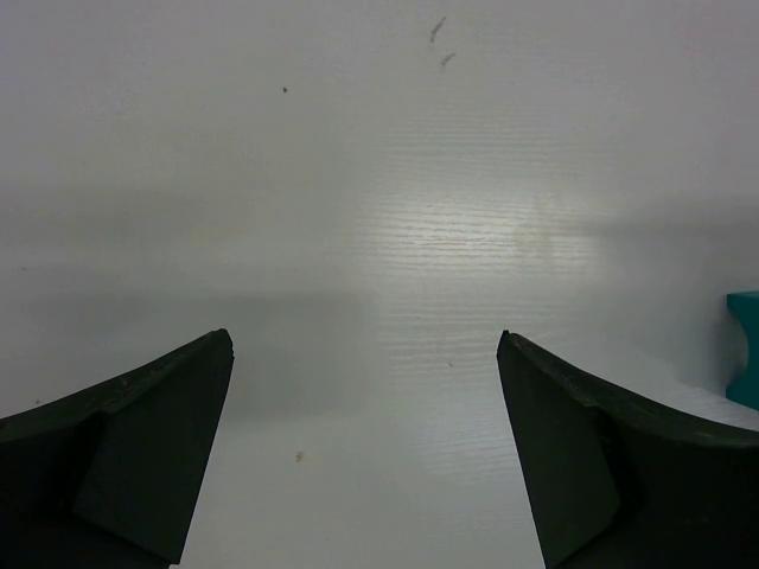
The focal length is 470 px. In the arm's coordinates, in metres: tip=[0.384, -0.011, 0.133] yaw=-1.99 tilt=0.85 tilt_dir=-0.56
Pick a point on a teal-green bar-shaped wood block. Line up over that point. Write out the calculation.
Teal-green bar-shaped wood block: at (741, 302)
Going straight down, the gripper lands at: (338, 311)
Gap right in the image ≈ 0.266 m
Gap up in the image ≈ -0.001 m
Image right, in the arm's axes = (cos(yaw), sin(yaw)) = (cos(-1.99), sin(-1.99)) = (-0.407, -0.913)
Image up, in the arm's axes = (-sin(yaw), cos(yaw)) = (0.913, -0.407)
Move = gap right * image right + gap up * image up = 0.266 * (-0.407, -0.913) + (-0.001) * (0.913, -0.407) = (-0.109, -0.242) m
Goal = tip + move = (0.384, -0.011) + (-0.109, -0.242) = (0.275, -0.253) m
Length of the move = sqrt((-0.109)^2 + (-0.242)^2) = 0.265 m
Lined up to begin with (within 0.02 m)? 0.265 >= 0.02, so no
